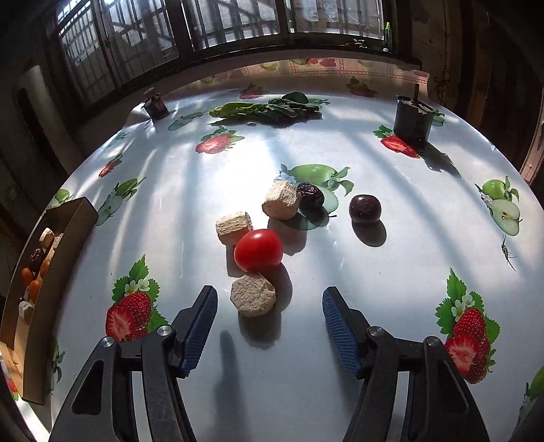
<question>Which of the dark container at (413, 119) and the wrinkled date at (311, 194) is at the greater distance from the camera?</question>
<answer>The dark container sits farther back.</answer>
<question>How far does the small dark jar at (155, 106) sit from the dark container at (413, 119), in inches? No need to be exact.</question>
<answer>The distance is about 24in.</answer>
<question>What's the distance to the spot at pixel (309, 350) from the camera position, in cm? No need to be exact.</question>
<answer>It's about 11cm away.</answer>
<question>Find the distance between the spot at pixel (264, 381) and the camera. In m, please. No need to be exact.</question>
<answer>It's 0.10m away.</answer>
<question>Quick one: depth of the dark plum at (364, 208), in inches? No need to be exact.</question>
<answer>Roughly 6in from the viewpoint.</answer>
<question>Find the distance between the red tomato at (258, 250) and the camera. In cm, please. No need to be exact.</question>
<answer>It's roughly 13cm from the lens.</answer>
